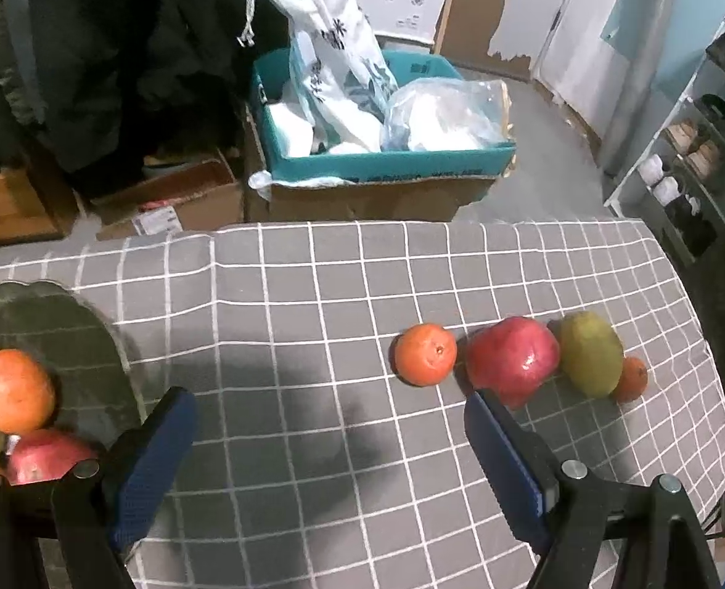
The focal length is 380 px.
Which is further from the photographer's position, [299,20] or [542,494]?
[299,20]

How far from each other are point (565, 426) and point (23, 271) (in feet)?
1.677

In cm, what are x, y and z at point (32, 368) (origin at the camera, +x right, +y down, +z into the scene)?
(-22.5, 5.3, 18.3)

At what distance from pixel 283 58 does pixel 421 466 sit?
0.572m

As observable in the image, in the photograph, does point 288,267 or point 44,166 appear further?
point 44,166

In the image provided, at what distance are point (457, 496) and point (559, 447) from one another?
0.369ft

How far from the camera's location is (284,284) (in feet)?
0.950

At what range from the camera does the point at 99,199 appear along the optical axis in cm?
59.3

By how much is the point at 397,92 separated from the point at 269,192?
225 millimetres

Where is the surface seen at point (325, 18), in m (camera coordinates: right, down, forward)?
(-0.035, -0.316, 0.348)

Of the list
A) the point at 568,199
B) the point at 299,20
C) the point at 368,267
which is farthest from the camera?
the point at 568,199

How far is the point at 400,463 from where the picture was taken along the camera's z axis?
0.823 ft

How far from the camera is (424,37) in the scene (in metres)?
0.597

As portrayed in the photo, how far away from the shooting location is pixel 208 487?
0.199m

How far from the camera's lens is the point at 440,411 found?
0.922 ft

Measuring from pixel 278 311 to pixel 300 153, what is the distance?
0.871 ft

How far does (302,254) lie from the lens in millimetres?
303

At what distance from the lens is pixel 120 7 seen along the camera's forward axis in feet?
0.889

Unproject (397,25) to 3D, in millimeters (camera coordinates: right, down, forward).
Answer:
(77, -492, 566)

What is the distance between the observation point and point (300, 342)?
0.895 ft

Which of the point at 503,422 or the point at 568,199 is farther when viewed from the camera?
the point at 568,199

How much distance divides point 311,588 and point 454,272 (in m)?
0.280

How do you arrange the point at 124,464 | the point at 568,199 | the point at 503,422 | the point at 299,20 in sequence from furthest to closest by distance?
1. the point at 568,199
2. the point at 299,20
3. the point at 503,422
4. the point at 124,464
